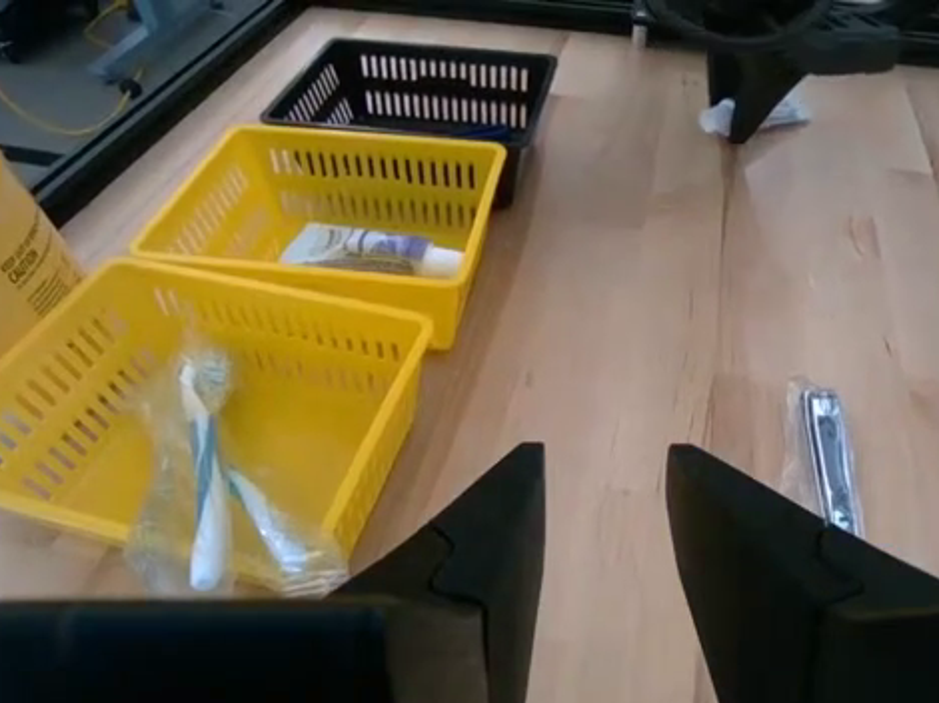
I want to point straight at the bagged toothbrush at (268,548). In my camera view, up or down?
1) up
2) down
2
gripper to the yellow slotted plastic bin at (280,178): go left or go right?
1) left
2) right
1
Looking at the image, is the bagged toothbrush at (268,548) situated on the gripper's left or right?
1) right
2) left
2
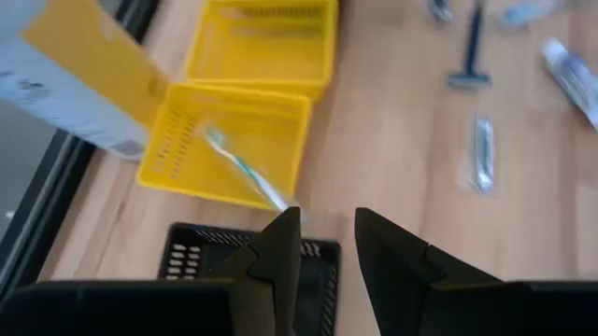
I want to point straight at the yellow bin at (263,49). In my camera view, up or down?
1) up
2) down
1
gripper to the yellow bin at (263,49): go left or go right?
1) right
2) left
2
